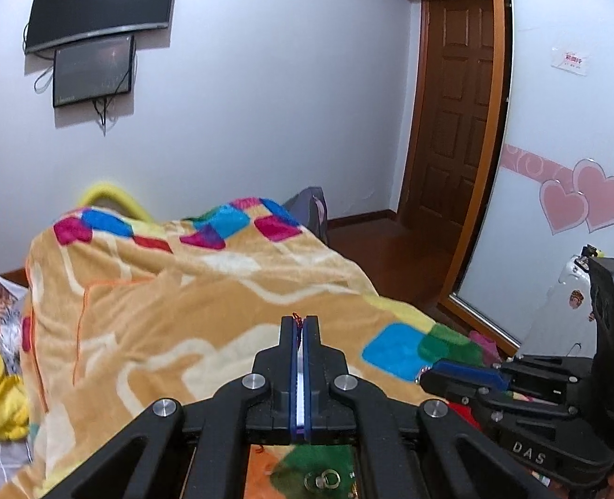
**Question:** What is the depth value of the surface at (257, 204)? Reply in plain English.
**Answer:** In this image, the depth of the surface at (257, 204) is roughly 85.6 centimetres.

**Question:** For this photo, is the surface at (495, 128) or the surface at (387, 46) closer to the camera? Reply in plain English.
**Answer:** Between the surface at (387, 46) and the surface at (495, 128), the nearer to the camera turns out to be the surface at (495, 128).

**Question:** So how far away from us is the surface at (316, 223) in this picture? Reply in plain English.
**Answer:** From where the picture was taken, the surface at (316, 223) is about 159.4 centimetres away.

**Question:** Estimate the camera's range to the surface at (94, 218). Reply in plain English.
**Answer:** The distance between the camera and the surface at (94, 218) comes out to 57.1 centimetres.

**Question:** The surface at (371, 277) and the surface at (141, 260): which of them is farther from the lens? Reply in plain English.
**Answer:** Comparing the surface at (141, 260) and the surface at (371, 277), the more distant object is the surface at (371, 277).

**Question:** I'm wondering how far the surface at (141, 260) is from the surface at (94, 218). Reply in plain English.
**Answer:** The vector from the surface at (94, 218) to the surface at (141, 260) has a length of 20.7 centimetres.

